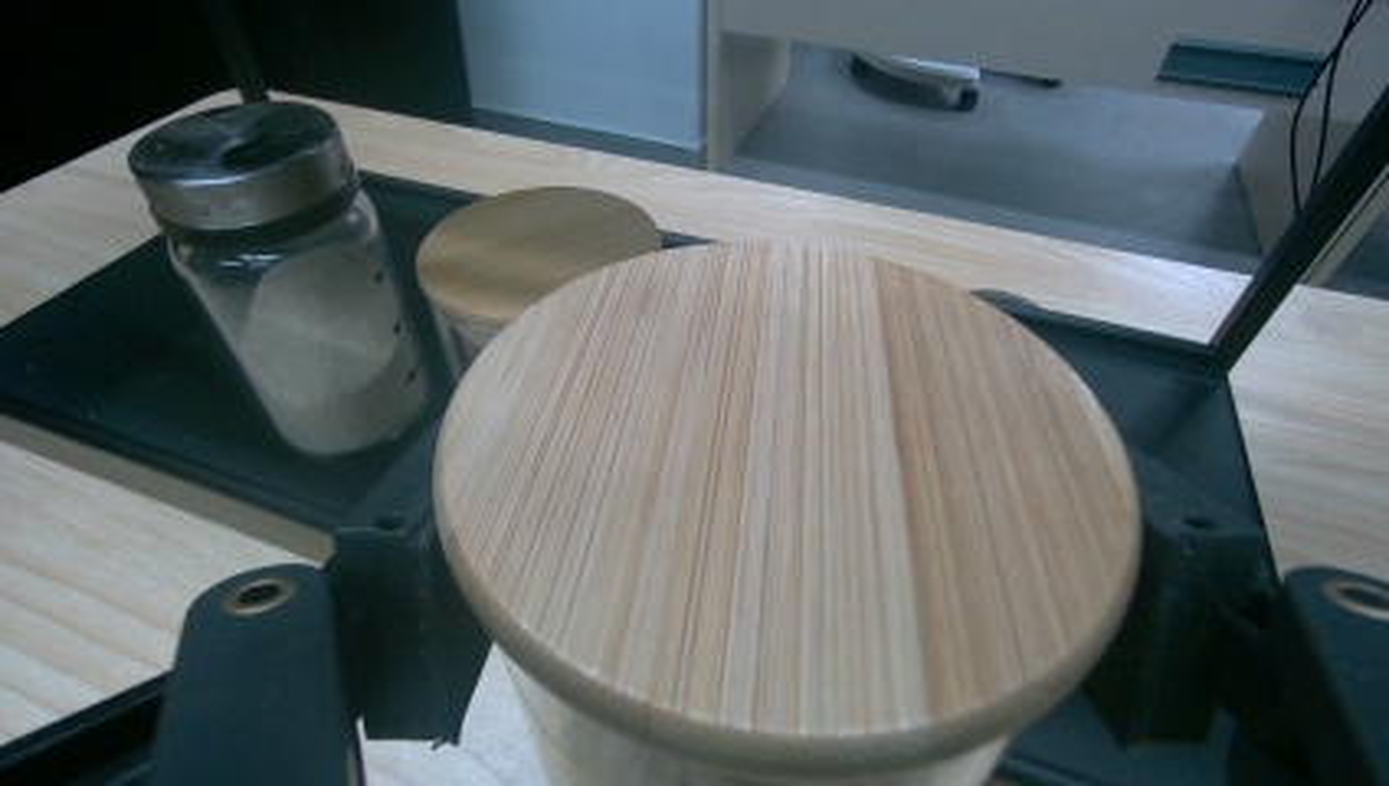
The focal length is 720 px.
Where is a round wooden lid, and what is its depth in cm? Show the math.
Position in the image: (787, 492)
Edge pixels: (437, 514), (1138, 514)
Apparent span = 1138 - 437 = 701 px
Actual span ≈ 6.5 cm
Depth = focal length · actual span / apparent span = 720 · 6.5 / 701 = 6.7 cm
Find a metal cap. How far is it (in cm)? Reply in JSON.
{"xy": [253, 178], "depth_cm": 17.9}
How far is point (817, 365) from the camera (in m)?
0.082
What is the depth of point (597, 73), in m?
1.544
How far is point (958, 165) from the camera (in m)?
1.698
